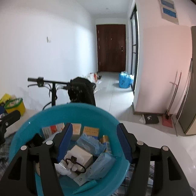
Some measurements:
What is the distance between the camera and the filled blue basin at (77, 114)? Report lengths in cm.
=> 33.3 centimetres
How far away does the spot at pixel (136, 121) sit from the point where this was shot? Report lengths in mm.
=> 1385 millimetres
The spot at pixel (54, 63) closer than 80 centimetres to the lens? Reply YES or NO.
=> NO
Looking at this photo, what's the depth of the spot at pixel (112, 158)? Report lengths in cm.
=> 17.5 centimetres
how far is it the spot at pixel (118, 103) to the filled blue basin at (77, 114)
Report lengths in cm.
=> 160.1 centimetres
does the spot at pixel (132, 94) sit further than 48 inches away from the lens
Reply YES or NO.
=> YES
